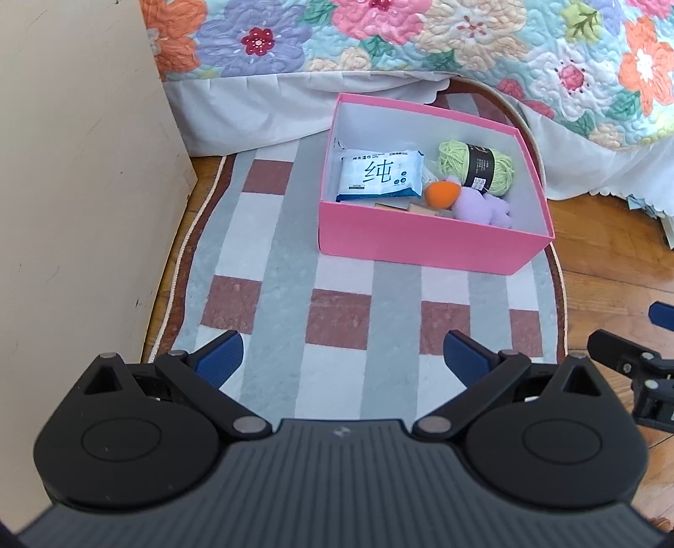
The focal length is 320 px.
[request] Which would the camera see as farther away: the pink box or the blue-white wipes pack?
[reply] blue-white wipes pack
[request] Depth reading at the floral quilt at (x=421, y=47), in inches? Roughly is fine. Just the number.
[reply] 14
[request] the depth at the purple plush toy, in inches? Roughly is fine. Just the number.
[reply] 16
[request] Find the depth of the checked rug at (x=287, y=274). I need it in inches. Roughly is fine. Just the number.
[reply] 15
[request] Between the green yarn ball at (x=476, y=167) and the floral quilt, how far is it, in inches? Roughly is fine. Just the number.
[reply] 8
